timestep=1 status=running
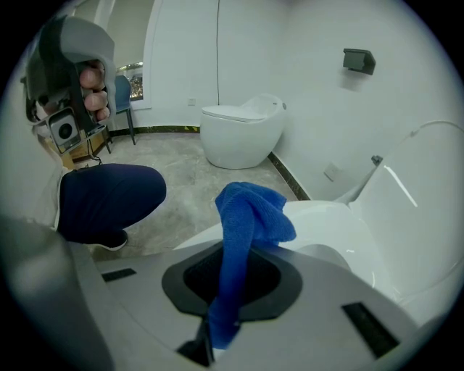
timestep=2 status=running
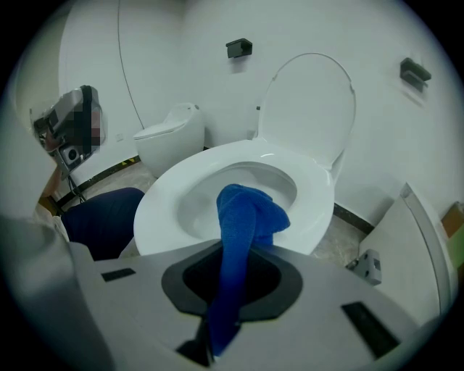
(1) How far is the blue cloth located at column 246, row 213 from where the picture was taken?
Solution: 8.8 cm
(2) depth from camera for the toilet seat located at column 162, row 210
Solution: 15.0 cm
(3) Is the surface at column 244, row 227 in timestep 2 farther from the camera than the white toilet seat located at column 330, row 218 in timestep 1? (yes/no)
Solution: no
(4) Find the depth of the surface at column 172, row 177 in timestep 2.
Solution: 21.2 cm
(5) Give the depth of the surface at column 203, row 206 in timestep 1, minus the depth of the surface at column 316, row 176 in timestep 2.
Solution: 36.8 cm
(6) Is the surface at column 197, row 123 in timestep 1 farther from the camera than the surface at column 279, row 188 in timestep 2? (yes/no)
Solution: yes
